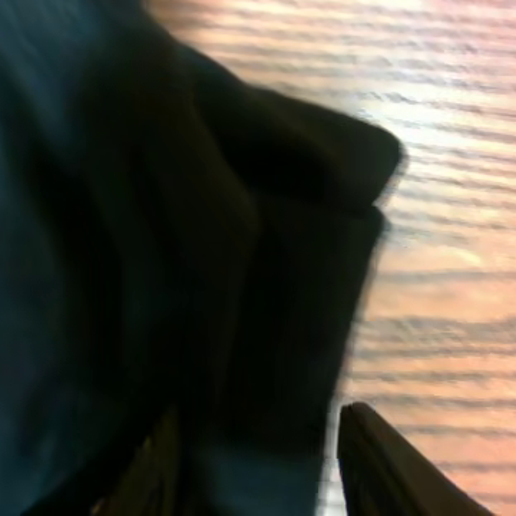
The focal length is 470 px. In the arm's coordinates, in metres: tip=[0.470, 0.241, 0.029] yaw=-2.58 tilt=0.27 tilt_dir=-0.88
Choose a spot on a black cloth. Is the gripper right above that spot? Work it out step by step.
Black cloth: at (93, 220)
Where the gripper would land: (260, 371)
Offset right in the image ≈ -0.042 m
Offset up in the image ≈ 0.040 m
Image right, in the arm's axes = (cos(yaw), sin(yaw)) = (cos(-2.58), sin(-2.58)) = (-0.846, -0.533)
Image up, in the arm's axes = (-sin(yaw), cos(yaw)) = (0.533, -0.846)
Move = offset right · image right + offset up · image up = -0.042 · (-0.846, -0.533) + 0.040 · (0.533, -0.846) = (0.057, -0.011) m
Target = tip + move = (0.470, 0.241) + (0.057, -0.011) = (0.527, 0.230) m
Distance to move = √(0.057² + (-0.011)²) = 0.058 m
Lined up (within 0.02 m)? 0.058 ≥ 0.02, so no
